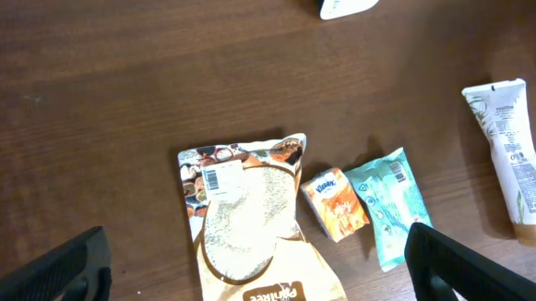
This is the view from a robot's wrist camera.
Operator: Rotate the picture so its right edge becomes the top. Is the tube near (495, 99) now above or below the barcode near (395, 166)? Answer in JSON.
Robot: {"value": "above"}
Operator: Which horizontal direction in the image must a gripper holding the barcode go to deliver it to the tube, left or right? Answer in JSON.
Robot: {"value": "right"}
